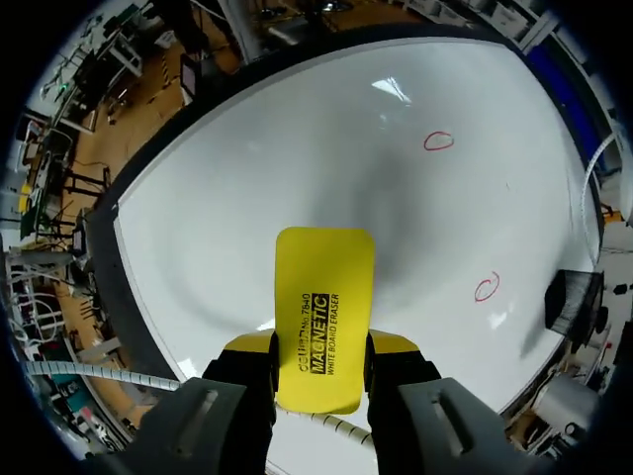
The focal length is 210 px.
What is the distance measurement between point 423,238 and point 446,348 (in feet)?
0.380

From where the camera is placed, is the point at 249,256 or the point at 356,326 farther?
the point at 249,256

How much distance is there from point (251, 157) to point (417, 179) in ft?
0.499

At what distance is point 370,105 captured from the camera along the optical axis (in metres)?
0.170

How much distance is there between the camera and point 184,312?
6.86 inches

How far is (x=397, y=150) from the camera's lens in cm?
16.8

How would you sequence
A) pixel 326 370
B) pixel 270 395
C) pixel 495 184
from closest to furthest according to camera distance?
pixel 270 395 < pixel 326 370 < pixel 495 184

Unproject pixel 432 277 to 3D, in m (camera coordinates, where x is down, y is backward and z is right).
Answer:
(0.031, -0.165, 0.099)

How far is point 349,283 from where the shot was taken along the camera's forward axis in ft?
0.294

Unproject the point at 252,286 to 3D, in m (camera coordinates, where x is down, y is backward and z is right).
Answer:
(0.038, -0.171, -0.060)

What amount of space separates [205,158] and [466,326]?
31.5cm

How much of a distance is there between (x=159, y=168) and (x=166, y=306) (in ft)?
0.519

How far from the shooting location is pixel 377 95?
170mm

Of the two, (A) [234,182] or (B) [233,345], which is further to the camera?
(A) [234,182]

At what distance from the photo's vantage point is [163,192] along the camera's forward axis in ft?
0.583

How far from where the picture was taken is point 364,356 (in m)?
0.086

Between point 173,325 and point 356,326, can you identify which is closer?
point 356,326

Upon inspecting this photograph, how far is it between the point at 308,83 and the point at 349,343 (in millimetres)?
232

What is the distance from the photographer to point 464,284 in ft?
0.534

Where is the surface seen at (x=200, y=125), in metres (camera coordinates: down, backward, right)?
(-0.131, -0.178, -0.136)

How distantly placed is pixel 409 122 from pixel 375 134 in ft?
0.139

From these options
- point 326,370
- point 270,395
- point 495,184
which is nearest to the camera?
point 270,395

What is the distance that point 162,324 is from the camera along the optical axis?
0.175m
